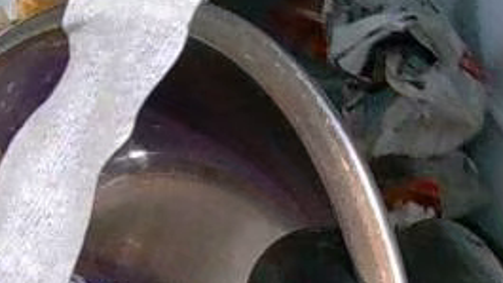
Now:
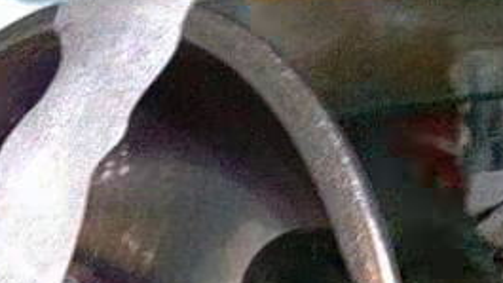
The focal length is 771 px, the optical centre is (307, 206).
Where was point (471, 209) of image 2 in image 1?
[333, 52]
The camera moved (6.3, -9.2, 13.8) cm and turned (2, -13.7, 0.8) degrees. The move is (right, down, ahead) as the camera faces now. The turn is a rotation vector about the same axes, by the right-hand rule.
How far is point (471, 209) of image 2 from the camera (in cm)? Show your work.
In image 1: (333, 52)
Lens distortion: small
Corrected for the turn = (333, 52) rotated by (-2, 13.7, -0.8) degrees = (520, 73)
Shift in y = 73 − 209 = -136 px
Pixels from centre = 73 − 206 = -133 px
Depth = (focal length × move down − pixels from centre × move ahead) ÷ shift = (771 × (-9.2) − (-133) × 13.8) ÷ (-136) = (-7093.2 − (-1835.4)) ÷ (-136) = -5257.8 ÷ (-136) = 38.7 cm
